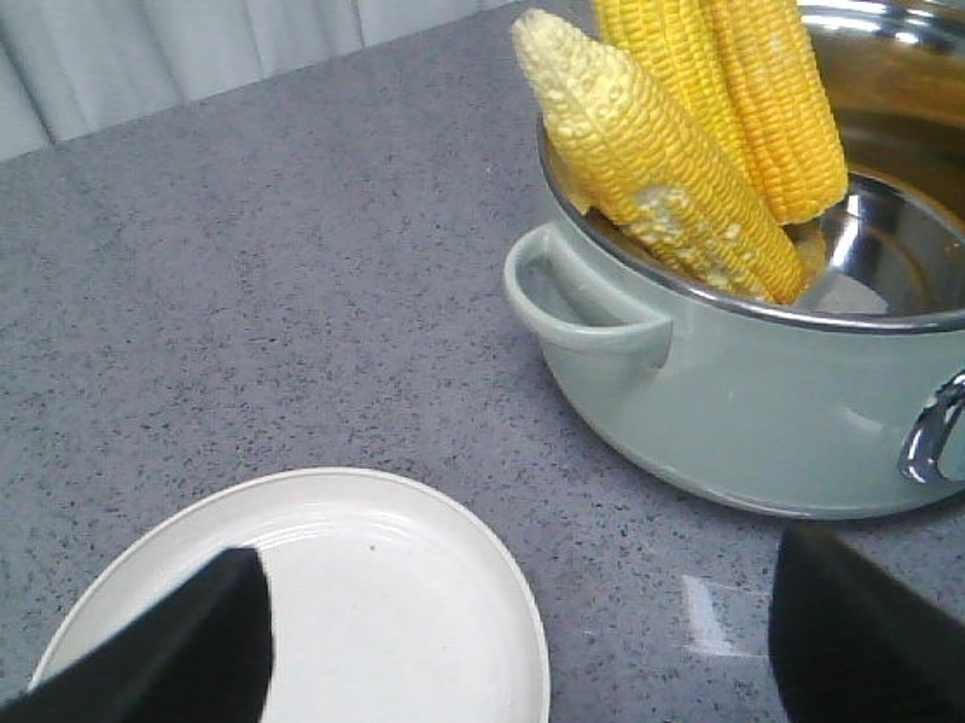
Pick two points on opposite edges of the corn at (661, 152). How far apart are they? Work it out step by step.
Real size ≈ 4.5 cm
Opposite edges: (601, 208), (694, 123)
Size in the image = √((694 − 601)² + (208 − 123)²) = 126 px
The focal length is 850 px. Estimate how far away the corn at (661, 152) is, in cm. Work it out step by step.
Distance = focal length × real size / size in the image = 850 × 4.5 / 126 = 30.4 cm
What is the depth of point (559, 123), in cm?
29.7
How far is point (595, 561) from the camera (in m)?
0.381
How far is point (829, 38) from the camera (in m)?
0.430
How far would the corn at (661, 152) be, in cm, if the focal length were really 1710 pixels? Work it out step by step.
Distance = focal length × real size / size in the image = 1710 × 4.5 / 126 = 61.1 cm
